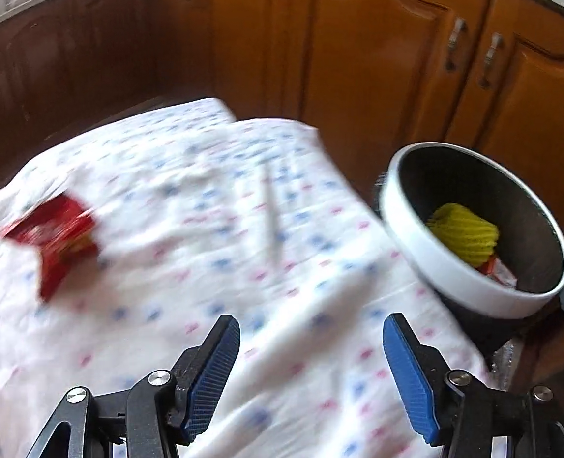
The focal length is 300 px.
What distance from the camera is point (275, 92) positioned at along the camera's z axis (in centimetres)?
81.4

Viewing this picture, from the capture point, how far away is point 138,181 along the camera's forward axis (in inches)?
10.28

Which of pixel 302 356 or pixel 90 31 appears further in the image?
pixel 90 31

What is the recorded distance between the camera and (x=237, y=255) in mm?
213

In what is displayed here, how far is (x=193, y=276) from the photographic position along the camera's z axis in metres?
0.199

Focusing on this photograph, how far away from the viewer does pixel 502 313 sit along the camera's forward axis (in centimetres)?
17.0

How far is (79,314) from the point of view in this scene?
17.5 cm

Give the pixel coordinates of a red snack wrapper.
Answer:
[55,242]

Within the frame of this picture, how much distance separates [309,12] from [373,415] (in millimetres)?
756

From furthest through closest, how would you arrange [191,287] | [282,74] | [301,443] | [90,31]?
1. [90,31]
2. [282,74]
3. [191,287]
4. [301,443]

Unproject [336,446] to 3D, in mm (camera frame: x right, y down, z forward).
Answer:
(26, 113, 126)

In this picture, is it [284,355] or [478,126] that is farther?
[478,126]

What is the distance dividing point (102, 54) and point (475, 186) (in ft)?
4.810

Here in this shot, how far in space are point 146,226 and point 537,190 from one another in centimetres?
62.6

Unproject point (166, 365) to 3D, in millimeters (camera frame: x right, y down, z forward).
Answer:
(-70, 80, 158)

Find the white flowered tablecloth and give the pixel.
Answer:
(205, 264)

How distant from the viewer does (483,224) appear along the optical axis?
27.9cm

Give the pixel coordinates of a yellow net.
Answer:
(466, 232)

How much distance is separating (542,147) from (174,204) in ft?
1.898

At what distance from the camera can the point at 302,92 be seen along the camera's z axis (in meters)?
0.741
